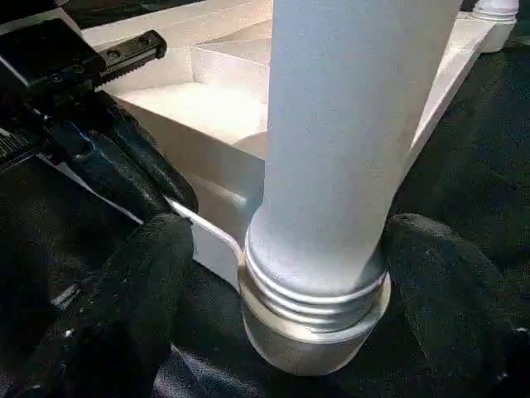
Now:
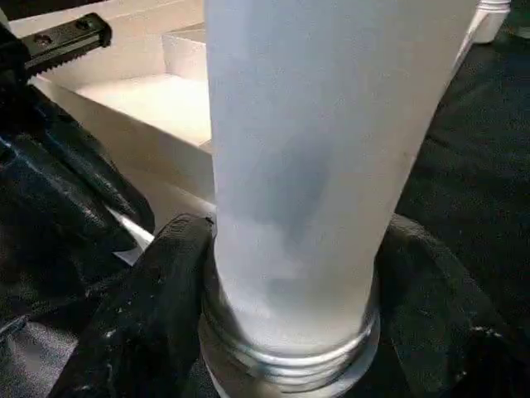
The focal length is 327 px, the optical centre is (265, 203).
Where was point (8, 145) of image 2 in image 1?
[88, 140]
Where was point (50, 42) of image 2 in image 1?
[118, 55]
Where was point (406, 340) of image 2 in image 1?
on the gripper
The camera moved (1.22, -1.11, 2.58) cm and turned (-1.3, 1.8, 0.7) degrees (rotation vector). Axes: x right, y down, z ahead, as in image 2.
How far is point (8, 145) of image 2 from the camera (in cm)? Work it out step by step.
In image 1: (88, 140)
Lens distortion: small
With the camera's turn undone = (88, 140) rotated by (1.3, -1.8, -0.7) degrees = (73, 133)
Disparity in x = 73 - 8 = 65 px
Pixels from centre = 73 - 265 = -192 px
Depth = (focal length * move right - pixels from centre * move ahead) / disparity = (327 * 1.22 - (-192) * 2.58) / 65 = (398.94 - (-495.36)) / 65 = 894.3 / 65 = 13.8 cm
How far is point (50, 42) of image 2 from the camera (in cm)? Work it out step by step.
In image 1: (118, 55)
Lens distortion: small
With the camera's turn undone = (118, 55) rotated by (1.3, -1.8, -0.7) degrees = (102, 46)
Disparity in x = 102 - 50 = 52 px
Pixels from centre = 102 - 265 = -163 px
Depth = (focal length * move right - pixels from centre * move ahead) / disparity = (327 * 1.22 - (-163) * 2.58) / 52 = (398.94 - (-420.54)) / 52 = 819.48 / 52 = 15.8 cm
